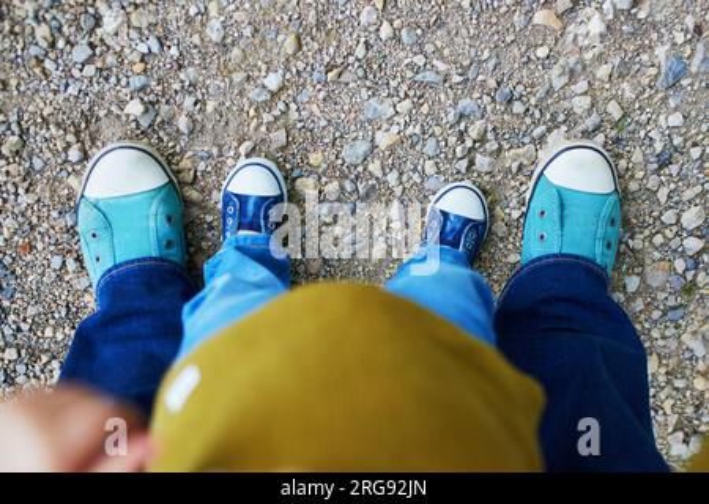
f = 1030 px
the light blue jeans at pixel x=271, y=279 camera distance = 91cm
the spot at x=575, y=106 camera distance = 100cm
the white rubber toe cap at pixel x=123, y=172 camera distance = 101cm
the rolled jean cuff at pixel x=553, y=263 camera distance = 101cm
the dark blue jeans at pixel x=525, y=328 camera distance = 94cm
